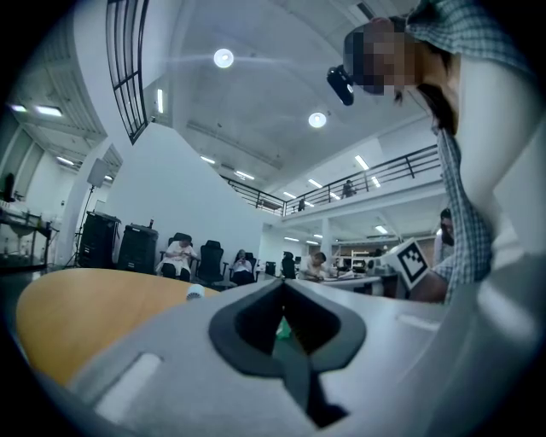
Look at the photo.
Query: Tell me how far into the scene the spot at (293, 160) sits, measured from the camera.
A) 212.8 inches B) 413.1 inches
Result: A
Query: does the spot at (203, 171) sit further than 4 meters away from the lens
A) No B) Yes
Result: A
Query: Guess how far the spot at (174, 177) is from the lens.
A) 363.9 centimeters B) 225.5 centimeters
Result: B
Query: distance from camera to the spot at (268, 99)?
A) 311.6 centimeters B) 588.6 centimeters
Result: A
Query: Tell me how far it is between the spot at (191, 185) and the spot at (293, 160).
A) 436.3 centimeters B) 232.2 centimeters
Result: A
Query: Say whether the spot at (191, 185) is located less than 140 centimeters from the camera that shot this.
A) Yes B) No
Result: B
